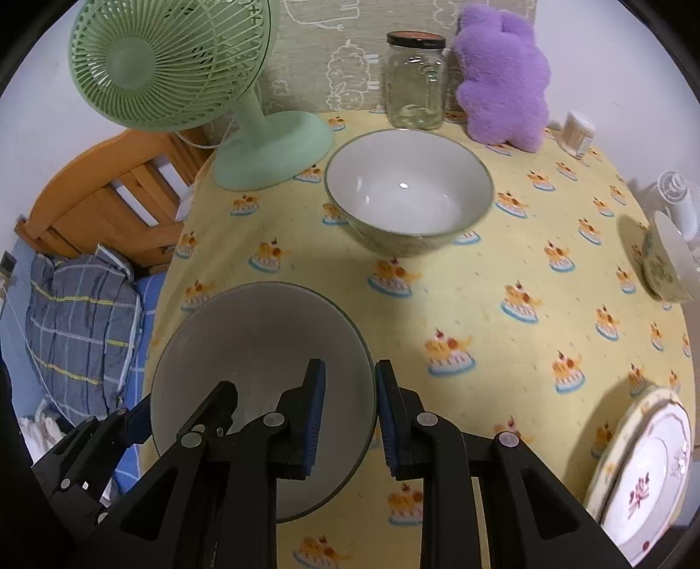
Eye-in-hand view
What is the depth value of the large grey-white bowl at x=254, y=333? 152 mm
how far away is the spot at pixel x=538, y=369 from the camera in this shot 173 mm
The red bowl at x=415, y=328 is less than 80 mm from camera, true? not in view
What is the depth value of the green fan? 287 mm
